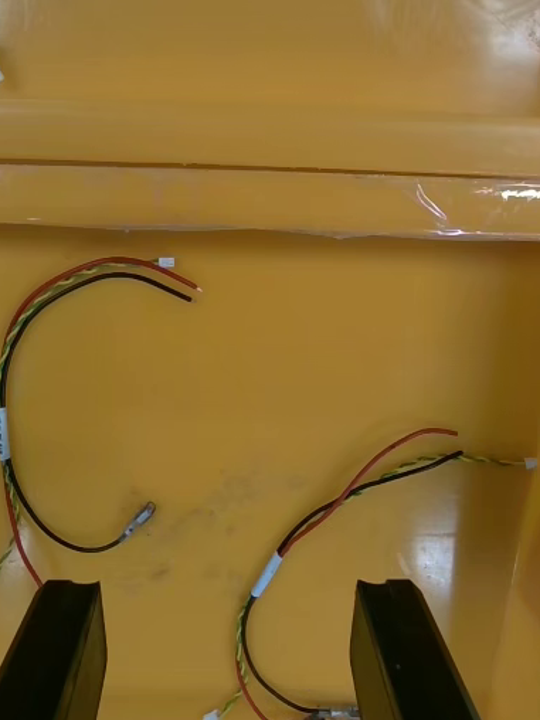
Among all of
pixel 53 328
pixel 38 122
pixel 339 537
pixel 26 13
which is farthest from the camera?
pixel 339 537

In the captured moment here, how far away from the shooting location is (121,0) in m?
0.180

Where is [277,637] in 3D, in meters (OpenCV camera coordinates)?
(0.003, 0.131, 0.272)

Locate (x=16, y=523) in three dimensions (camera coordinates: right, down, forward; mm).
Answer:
(-111, 71, 240)

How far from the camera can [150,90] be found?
190mm

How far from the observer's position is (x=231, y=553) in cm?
25.5

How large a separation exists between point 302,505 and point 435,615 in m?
0.089

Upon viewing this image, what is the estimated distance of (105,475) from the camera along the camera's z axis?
0.237 metres

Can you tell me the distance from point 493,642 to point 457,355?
14.9cm

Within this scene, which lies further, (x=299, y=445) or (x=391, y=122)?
(x=299, y=445)

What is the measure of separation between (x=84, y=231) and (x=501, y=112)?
16.0 cm

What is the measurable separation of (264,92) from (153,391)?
0.122 meters

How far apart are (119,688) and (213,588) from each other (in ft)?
0.243

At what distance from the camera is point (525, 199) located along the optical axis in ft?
0.490

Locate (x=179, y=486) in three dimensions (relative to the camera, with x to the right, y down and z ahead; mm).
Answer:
(-39, 54, 242)

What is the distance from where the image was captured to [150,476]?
239mm

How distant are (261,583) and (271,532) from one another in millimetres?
25

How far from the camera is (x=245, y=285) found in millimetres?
216

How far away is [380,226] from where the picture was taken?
5.85 inches

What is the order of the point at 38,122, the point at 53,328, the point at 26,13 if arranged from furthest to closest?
the point at 53,328 → the point at 26,13 → the point at 38,122

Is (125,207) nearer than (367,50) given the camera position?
Yes

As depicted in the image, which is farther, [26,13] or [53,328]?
[53,328]

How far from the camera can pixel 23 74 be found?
0.605 ft
